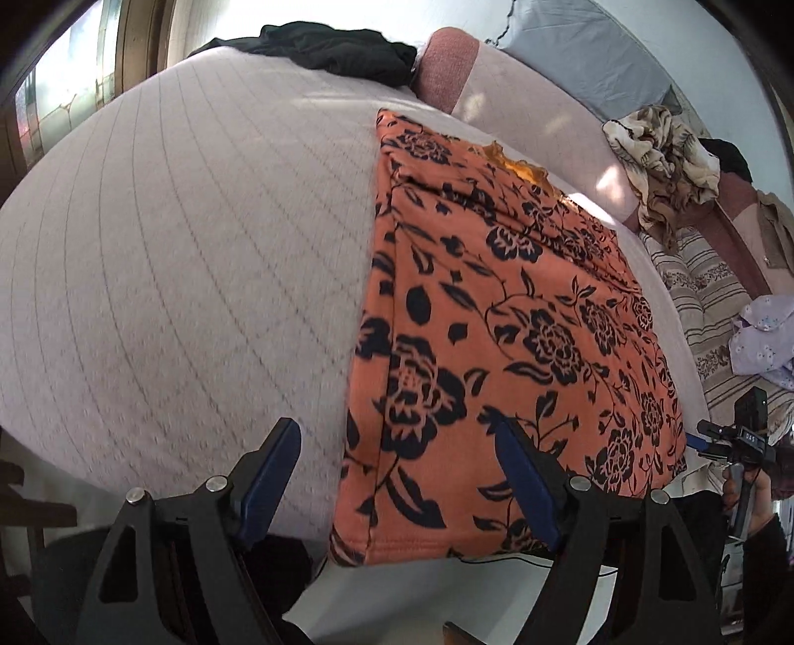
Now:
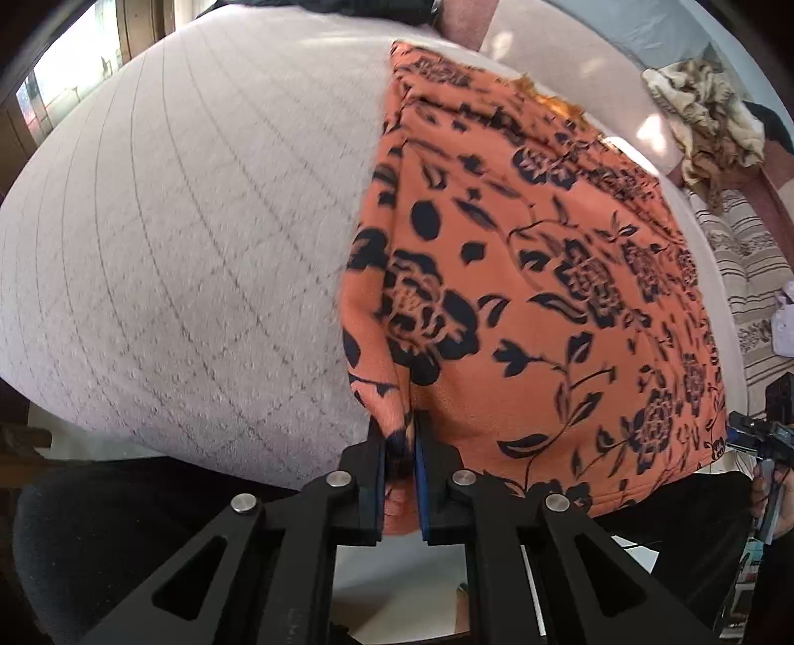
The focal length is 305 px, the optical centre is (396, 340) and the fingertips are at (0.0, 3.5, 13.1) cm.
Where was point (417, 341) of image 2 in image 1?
[420, 412]
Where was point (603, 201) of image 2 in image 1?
[564, 267]
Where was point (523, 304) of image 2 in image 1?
[500, 374]
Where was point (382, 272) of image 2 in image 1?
[387, 357]
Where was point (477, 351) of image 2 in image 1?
[465, 416]
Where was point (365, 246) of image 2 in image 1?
[371, 334]
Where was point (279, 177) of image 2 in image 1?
[289, 257]
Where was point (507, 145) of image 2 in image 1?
[482, 225]
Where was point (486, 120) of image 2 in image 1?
[463, 198]
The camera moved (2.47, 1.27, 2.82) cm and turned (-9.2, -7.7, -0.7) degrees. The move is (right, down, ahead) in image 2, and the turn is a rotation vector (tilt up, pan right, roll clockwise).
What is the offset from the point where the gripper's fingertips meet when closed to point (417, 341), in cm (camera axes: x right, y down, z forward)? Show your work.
In image 1: (420, 412)
Lens distortion: small
Corrected for the turn = (420, 412) rotated by (9.2, 7.7, 0.7) degrees = (460, 363)
Shift in x = 460 - 417 = 43 px
Pixels from centre = 460 - 396 = 64 px
Depth = (focal length × move right - pixels from centre × move ahead) / shift = (305 × 2.47 - 64 × 2.82) / 43 = (753.35 - 180.48) / 43 = 572.87 / 43 = 13.3 cm
Right of the camera = (x - centre x) × depth / focal length = (417 - 396) × 13.3 / 305 = 0.9 cm
Down from the camera = (y - centre y) × depth / focal length = (341 - 340) × 13.3 / 305 = 0.0 cm
From the fingertips = (right, down, depth) - fingertips = (0.9, 0.0, 13.3) - (0.0, 3.5, 13.1) = (0.9, -3.5, 0.2) cm
If I closed now, would that point be between the fingertips? no
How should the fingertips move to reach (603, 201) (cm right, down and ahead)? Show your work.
In image 1: (564, 267)
Lens distortion: too large to triangulate
Estimated depth ≈ 21.4 cm
Right of the camera ≈ 19.4 cm
Down from the camera ≈ -13.0 cm
From the fingertips = (right, down, depth) - fingertips = (19.4, -13.0, 21.4) - (0.0, 3.5, 13.1) = (19.4, -16.5, 8.3) cm
If I closed now, would that point be between the fingertips? no
